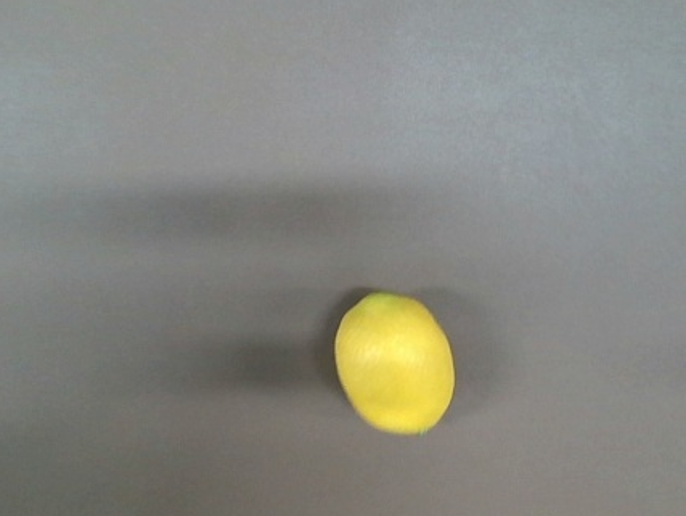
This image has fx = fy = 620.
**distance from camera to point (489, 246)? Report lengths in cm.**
Roughly 34.2 cm.

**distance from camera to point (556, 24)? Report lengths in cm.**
Roughly 32.4 cm.

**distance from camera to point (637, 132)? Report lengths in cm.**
Roughly 32.6 cm.

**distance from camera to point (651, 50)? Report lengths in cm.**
Roughly 32.1 cm.

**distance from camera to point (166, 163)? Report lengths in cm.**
Roughly 35.5 cm.

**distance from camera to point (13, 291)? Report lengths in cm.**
Roughly 37.4 cm.

